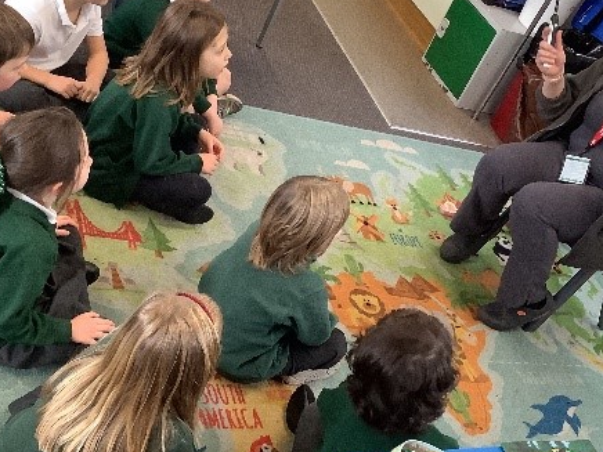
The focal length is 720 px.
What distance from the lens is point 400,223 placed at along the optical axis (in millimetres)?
3063

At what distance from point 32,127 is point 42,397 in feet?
1.94

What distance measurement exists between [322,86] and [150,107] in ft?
5.17

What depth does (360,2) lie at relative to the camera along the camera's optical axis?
4.75 metres

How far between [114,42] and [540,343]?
6.77 ft

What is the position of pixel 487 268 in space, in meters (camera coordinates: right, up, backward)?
(0.81, -0.19, -3.10)

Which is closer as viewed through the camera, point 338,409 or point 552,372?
point 338,409

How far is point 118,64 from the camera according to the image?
2.91m

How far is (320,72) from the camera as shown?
382 centimetres

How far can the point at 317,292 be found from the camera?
1.94m

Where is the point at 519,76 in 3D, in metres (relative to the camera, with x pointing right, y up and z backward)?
(1.23, 0.84, -4.03)

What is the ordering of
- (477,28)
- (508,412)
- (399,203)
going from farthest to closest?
(477,28) → (399,203) → (508,412)

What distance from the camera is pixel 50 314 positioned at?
189 cm

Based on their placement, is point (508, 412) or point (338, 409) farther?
point (508, 412)

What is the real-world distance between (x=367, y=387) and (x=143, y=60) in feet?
4.36

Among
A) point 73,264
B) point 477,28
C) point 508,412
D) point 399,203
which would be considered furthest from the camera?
point 477,28

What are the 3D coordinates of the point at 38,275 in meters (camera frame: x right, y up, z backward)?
(-0.61, -0.11, -1.69)

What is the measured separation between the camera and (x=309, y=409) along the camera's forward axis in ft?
5.90

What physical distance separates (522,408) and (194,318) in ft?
5.37

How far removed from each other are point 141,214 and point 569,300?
1.88 m

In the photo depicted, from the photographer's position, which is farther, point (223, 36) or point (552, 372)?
point (552, 372)

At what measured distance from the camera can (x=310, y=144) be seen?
127 inches

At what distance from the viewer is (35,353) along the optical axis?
1.89 metres
